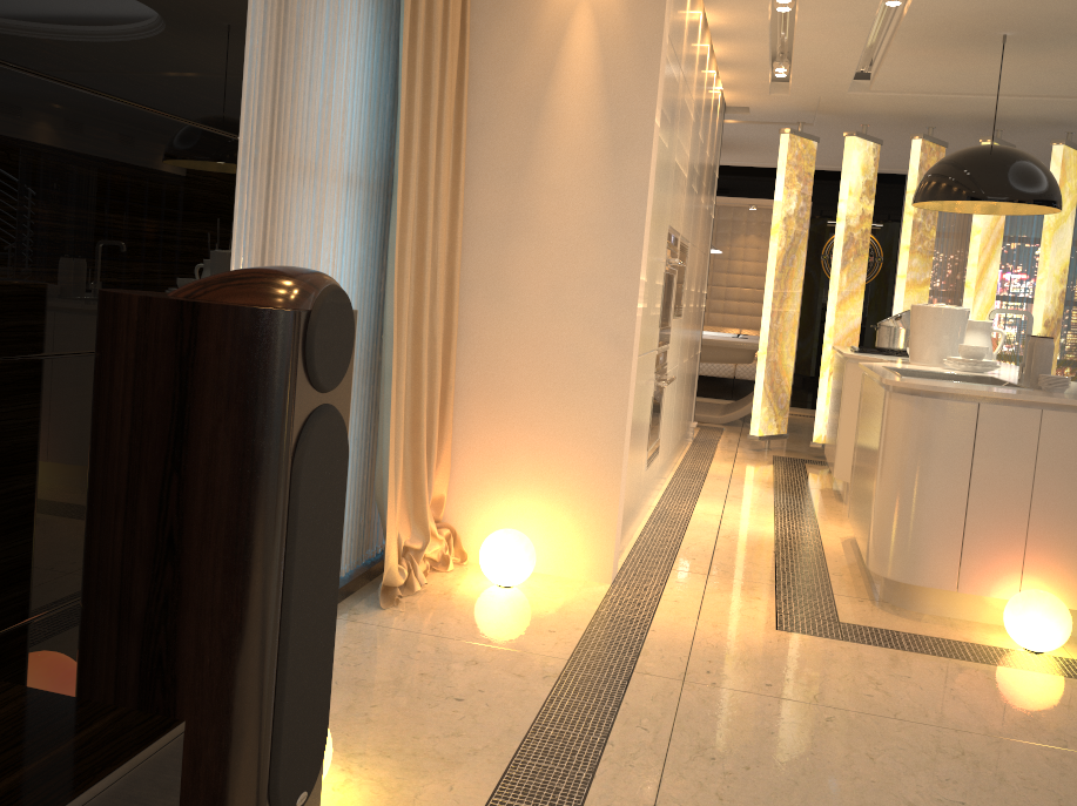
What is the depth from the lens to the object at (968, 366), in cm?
517.6
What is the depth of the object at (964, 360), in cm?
517.3
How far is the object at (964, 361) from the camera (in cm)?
517.4
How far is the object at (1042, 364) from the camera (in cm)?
413.0
